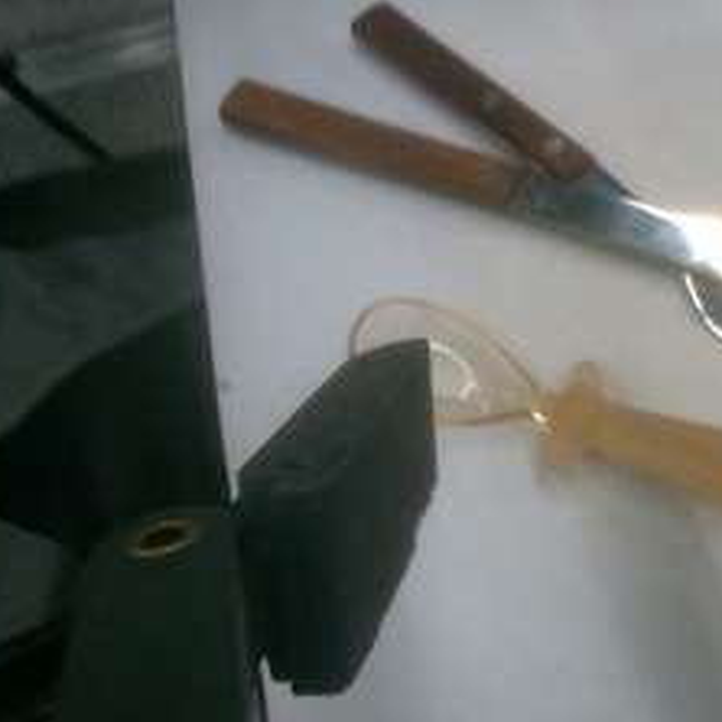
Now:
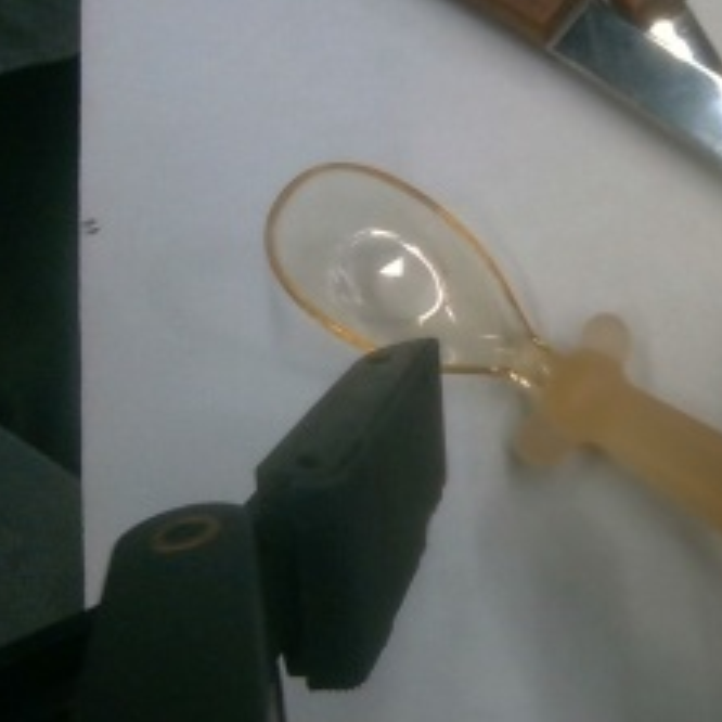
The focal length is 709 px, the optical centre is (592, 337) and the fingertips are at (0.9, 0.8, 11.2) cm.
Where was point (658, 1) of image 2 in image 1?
[577, 164]
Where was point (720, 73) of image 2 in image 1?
[629, 197]
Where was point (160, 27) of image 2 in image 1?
[255, 255]
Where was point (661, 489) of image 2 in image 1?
[646, 467]
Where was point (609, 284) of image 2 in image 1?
[583, 346]
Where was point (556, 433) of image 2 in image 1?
[564, 448]
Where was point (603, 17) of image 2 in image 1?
[543, 181]
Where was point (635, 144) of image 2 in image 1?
[580, 257]
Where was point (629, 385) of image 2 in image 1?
[609, 402]
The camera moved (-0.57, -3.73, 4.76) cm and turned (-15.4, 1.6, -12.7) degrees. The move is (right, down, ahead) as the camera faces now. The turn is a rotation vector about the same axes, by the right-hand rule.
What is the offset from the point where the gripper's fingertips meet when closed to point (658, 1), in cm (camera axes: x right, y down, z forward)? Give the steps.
In image 1: (577, 164)
Lens distortion: small
With the camera's turn undone = (577, 164) rotated by (15.4, -1.6, 12.7) degrees = (620, -57)
Parallax in y = -57 − 1 = -58 px
Pixels from centre = -57 − 337 = -394 px
Depth = (focal length × move down − pixels from centre × move ahead) ÷ parallax = (709 × (-3.73) − (-394) × 4.76) ÷ (-58) = (-2644.57 − (-1875.44)) ÷ (-58) = -769.13 ÷ (-58) = 13.3 cm
Right of the camera = (x − centre x) × depth ÷ focal length = (658 − 592) × 13.3 ÷ 709 = 1.2 cm
Down from the camera = (y − centre y) × depth ÷ focal length = (1 − 337) × 13.3 ÷ 709 = -6.3 cm
Offset = (right, down, depth) − fingertips = (1.2, -6.3, 13.3) − (0.9, 0.8, 11.2) = (0.3, -7.1, 2.1) cm
If I closed now, would that point be between the fingertips? no
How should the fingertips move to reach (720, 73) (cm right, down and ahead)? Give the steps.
In image 1: (629, 197)
Lens distortion: small
With the camera's turn undone = (629, 197) rotated by (15.4, -1.6, 12.7) degrees = (667, -4)
Parallax in y = -4 − 73 = -77 px
Pixels from centre = -4 − 337 = -341 px
Depth = (focal length × move down − pixels from centre × move ahead) ÷ parallax = (709 × (-3.73) − (-341) × 4.76) ÷ (-77) = (-2644.57 − (-1623.16)) ÷ (-77) = -1021.41 ÷ (-77) = 13.3 cm
Right of the camera = (x − centre x) × depth ÷ focal length = (720 − 592) × 13.3 ÷ 709 = 2.4 cm
Down from the camera = (y − centre y) × depth ÷ focal length = (73 − 337) × 13.3 ÷ 709 = -5.0 cm
Offset = (right, down, depth) − fingertips = (2.4, -5.0, 13.3) − (0.9, 0.8, 11.2) = (1.5, -5.8, 2.1) cm
If I closed now, would that point be between the fingertips? no
